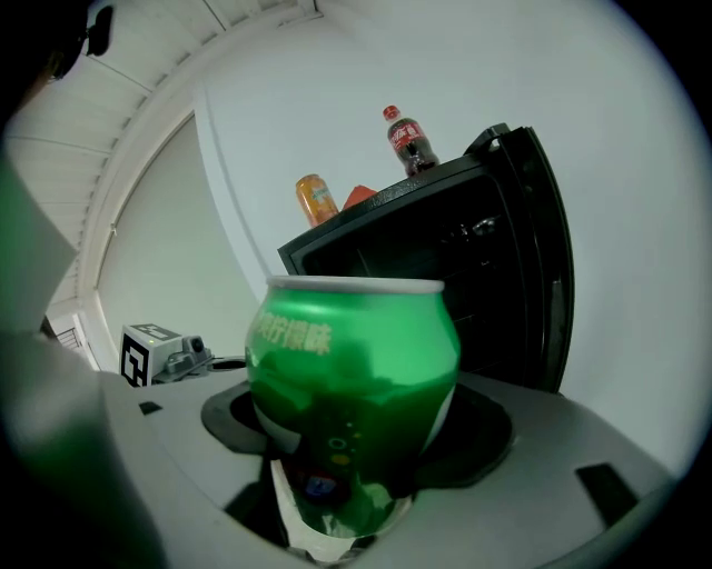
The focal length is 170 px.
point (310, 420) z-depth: 2.8 inches.
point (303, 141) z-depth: 19.0 inches.
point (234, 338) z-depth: 31.3 inches.
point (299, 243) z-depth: 10.4 inches.
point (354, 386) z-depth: 2.7 inches.
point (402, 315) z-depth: 3.1 inches.
